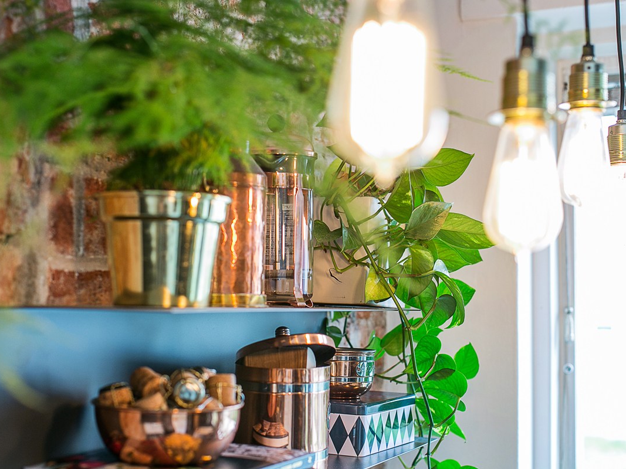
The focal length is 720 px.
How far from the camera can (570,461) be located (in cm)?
222

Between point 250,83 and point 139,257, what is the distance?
0.73 ft

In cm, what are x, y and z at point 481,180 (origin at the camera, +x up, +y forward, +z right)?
(15, 204, 47)

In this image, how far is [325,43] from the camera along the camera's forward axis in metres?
0.87

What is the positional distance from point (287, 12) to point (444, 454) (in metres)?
1.58

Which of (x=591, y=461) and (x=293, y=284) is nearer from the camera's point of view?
(x=293, y=284)

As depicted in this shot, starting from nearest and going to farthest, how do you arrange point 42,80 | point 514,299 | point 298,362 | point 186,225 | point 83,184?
point 42,80 → point 186,225 → point 83,184 → point 298,362 → point 514,299

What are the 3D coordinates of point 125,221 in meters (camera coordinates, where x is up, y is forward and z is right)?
(0.01, 0.77, -0.20)

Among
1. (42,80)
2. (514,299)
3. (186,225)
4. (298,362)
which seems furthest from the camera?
(514,299)

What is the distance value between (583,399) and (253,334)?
1345 millimetres

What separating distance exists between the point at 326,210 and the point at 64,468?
2.69 ft

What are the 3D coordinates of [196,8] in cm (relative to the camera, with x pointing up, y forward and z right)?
(33, 107, -17)

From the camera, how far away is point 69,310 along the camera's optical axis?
0.82 m

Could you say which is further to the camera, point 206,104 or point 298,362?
point 298,362

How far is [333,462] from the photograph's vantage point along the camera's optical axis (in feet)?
4.38

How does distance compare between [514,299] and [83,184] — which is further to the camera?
[514,299]

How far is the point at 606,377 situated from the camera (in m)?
2.22

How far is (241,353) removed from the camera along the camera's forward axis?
113 centimetres

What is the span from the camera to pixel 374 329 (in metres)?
2.01

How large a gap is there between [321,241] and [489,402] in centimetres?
88

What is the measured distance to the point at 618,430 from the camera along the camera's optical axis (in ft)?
7.24

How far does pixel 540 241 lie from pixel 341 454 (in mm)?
879

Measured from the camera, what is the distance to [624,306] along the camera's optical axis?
86.8 inches
